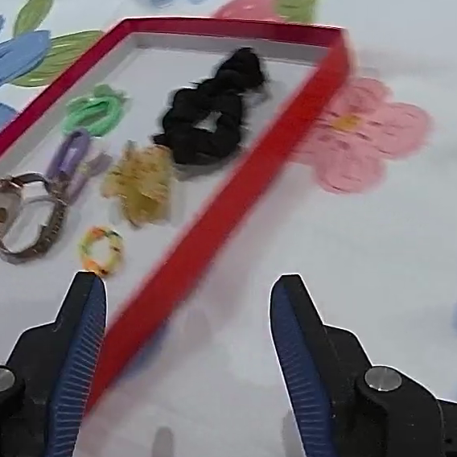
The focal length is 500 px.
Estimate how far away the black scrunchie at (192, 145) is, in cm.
29.8
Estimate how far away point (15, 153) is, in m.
0.365
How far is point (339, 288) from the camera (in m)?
0.197
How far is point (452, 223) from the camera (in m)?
0.194
